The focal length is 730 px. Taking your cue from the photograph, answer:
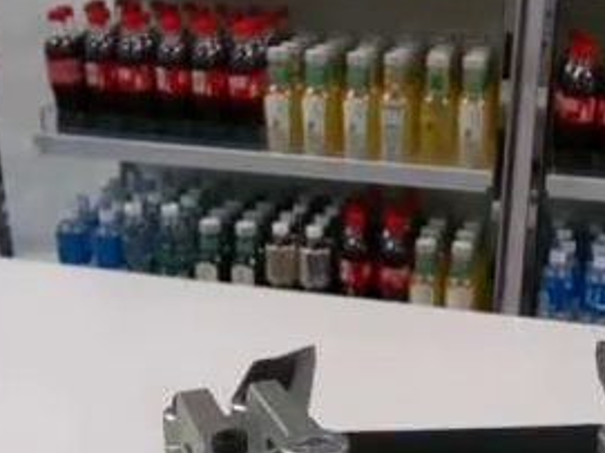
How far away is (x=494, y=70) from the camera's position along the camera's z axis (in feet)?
4.383

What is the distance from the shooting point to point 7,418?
0.443 meters

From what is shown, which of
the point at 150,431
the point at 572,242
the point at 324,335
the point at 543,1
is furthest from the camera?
the point at 572,242

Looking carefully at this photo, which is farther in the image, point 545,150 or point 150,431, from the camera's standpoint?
point 545,150

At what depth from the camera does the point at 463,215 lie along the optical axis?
1538 mm

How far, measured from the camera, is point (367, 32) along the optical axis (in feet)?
5.444

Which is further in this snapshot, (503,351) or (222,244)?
(222,244)

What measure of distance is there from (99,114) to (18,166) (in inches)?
16.85

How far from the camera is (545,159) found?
4.070 feet

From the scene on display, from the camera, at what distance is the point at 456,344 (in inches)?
19.72

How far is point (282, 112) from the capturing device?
1438mm

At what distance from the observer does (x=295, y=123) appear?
143.7 cm

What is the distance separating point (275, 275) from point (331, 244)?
0.131 m

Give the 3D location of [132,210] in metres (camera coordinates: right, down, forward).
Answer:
(-0.325, -0.030, 1.583)

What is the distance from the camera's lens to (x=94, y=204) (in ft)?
5.610

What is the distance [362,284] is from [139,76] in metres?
0.582

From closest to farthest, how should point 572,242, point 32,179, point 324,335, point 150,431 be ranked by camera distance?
point 150,431, point 324,335, point 572,242, point 32,179

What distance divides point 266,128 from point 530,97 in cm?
53.4

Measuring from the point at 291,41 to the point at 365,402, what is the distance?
3.805 ft

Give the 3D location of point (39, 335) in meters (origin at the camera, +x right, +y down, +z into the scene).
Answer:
(-0.168, 0.073, 0.534)

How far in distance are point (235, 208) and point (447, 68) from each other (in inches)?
21.72

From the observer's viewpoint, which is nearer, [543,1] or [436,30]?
[543,1]

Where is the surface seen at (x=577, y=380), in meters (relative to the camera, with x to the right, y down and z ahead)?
(0.178, 0.101, 0.450)
